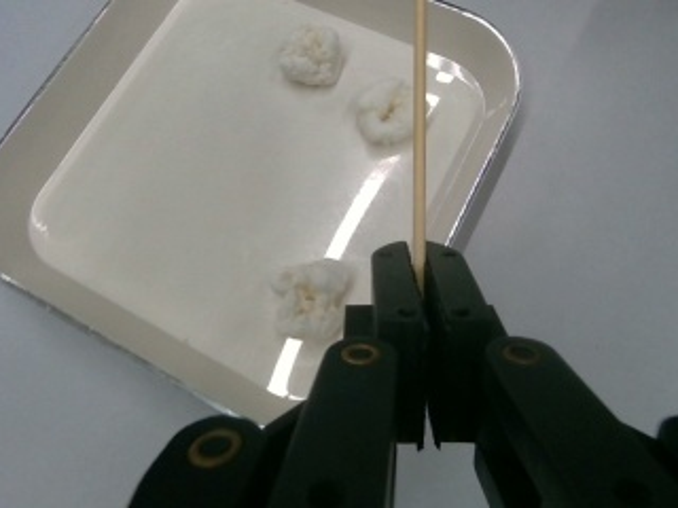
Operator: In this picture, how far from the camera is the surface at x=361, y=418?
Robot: 5.7 centimetres
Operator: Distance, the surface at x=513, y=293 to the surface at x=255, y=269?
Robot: 8.6 centimetres
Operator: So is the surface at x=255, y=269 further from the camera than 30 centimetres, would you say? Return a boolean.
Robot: false
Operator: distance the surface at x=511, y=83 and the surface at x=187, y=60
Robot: 12.3 centimetres
